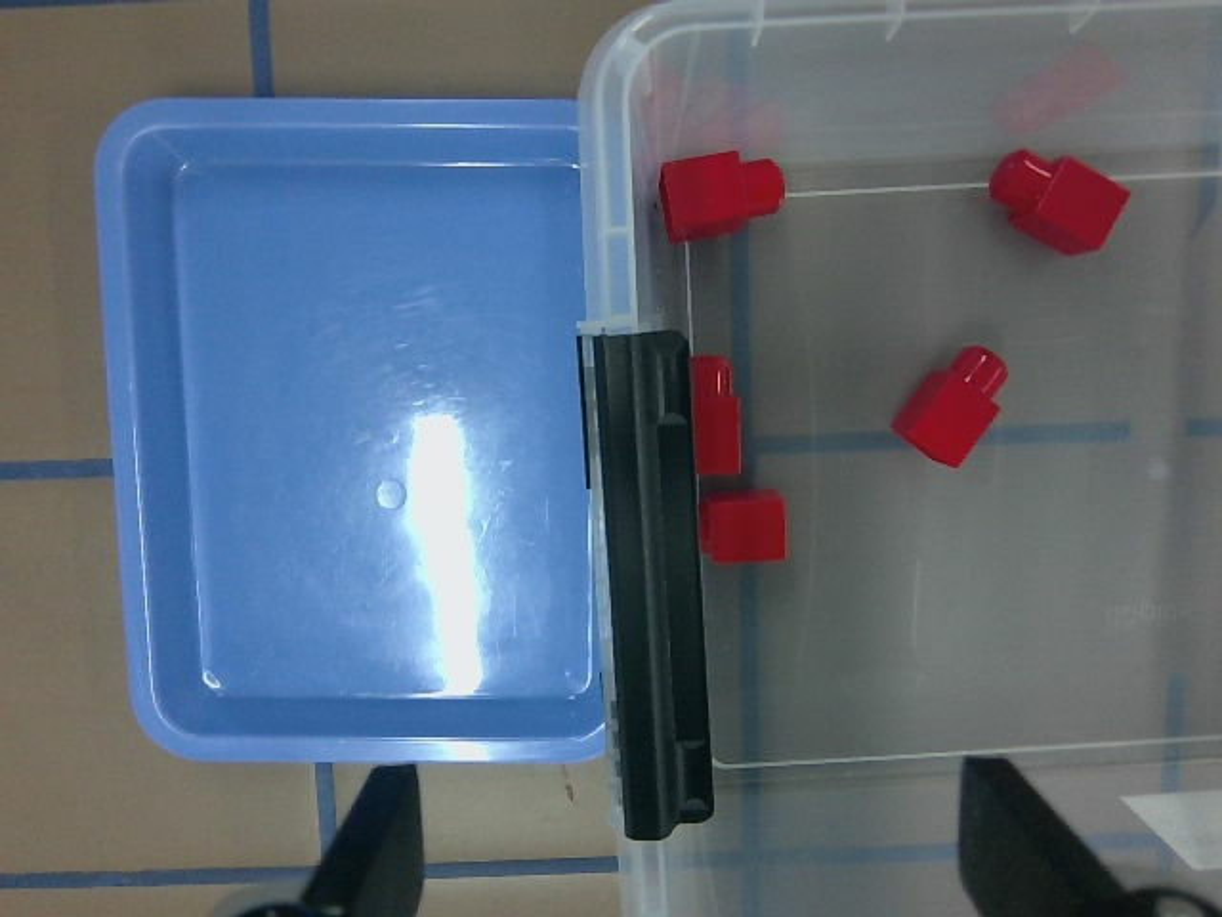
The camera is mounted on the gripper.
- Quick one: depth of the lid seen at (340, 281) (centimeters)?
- I'd estimate 45.1 centimeters.
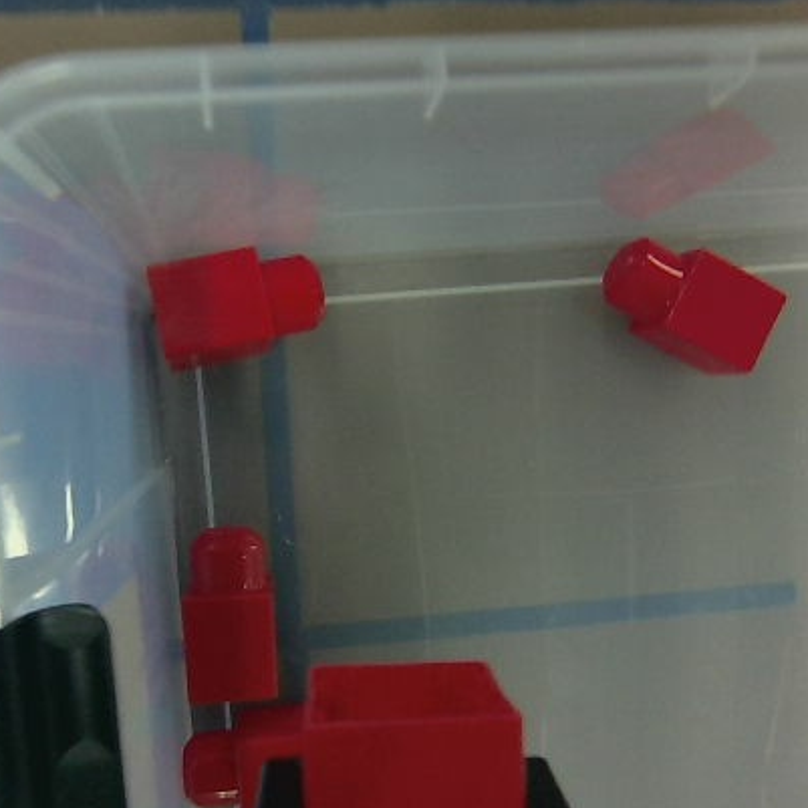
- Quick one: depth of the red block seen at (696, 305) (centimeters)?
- I'd estimate 32.1 centimeters.
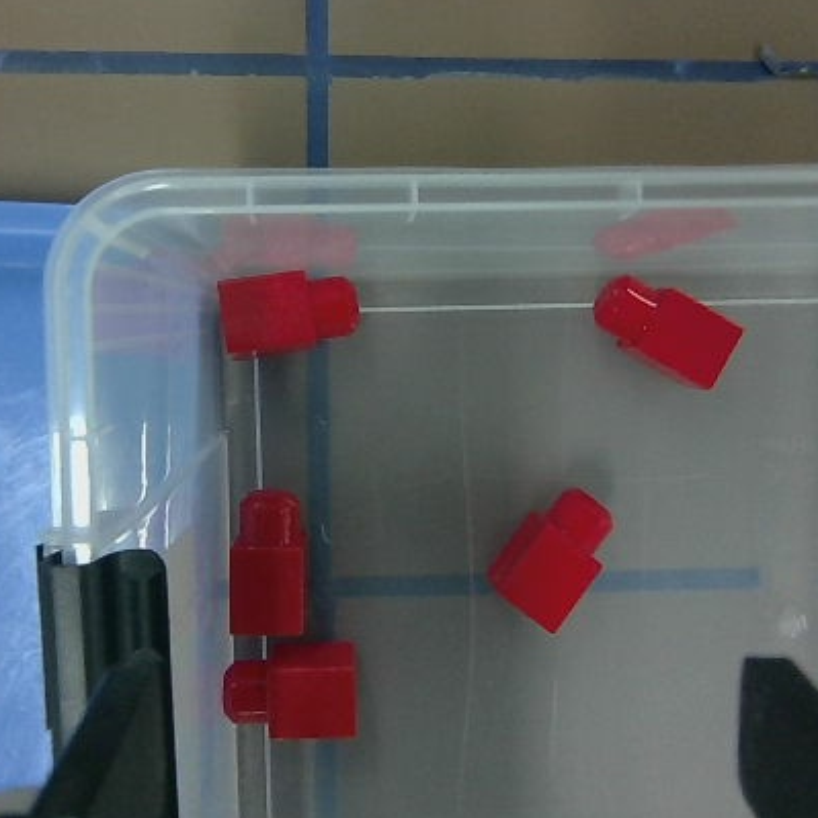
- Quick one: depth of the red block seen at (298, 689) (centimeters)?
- I'd estimate 39.1 centimeters.
